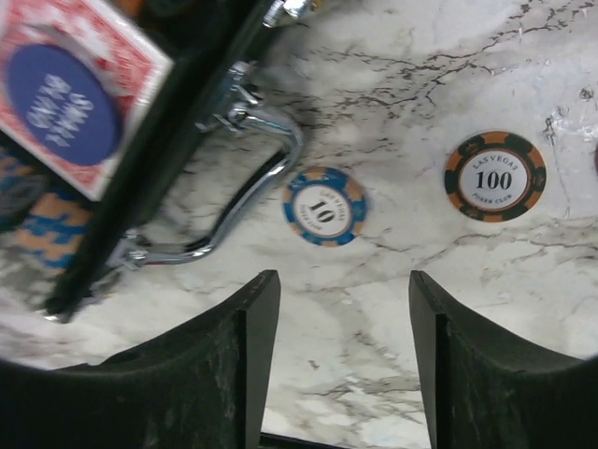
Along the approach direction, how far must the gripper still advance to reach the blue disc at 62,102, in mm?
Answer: around 55 mm
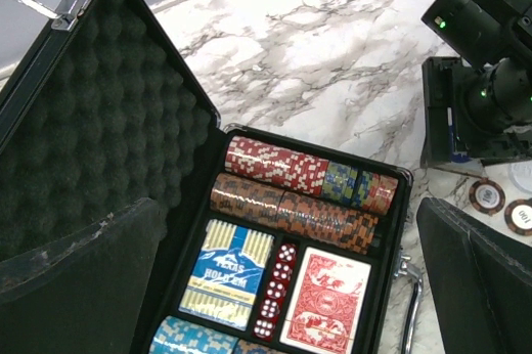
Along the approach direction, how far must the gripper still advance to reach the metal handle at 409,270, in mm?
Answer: around 112 mm
